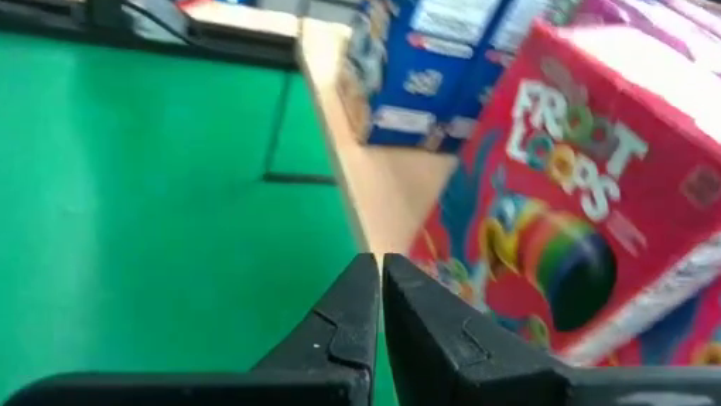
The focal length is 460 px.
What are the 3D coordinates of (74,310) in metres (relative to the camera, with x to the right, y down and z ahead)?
(-0.188, 0.071, 0.294)

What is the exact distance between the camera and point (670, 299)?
0.136 metres

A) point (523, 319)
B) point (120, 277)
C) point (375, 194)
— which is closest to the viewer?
point (523, 319)

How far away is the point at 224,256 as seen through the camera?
364mm

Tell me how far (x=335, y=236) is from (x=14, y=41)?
402 millimetres

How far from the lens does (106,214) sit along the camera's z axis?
356 millimetres

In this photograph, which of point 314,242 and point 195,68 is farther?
point 195,68

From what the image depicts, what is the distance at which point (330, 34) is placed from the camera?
1.200ft

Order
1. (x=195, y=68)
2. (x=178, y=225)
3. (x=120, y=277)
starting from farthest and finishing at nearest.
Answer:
(x=195, y=68) → (x=178, y=225) → (x=120, y=277)

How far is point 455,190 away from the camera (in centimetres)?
17.2

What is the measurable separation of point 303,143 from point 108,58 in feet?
0.787

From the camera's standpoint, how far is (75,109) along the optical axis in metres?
0.427

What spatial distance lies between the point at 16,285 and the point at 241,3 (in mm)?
1902

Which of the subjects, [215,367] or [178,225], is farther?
[178,225]

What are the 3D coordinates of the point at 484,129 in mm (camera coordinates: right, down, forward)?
(42, -25, 157)

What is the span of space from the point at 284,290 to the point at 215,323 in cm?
6.0

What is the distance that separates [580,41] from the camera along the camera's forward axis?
0.418 ft

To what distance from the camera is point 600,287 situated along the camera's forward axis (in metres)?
0.122

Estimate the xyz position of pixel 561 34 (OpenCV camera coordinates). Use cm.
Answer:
(5.6, -4.7, 12.9)

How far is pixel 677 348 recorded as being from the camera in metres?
0.151

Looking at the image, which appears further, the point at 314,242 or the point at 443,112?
the point at 314,242

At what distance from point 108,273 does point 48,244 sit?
0.162 ft

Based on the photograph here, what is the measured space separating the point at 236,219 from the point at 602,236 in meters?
0.323
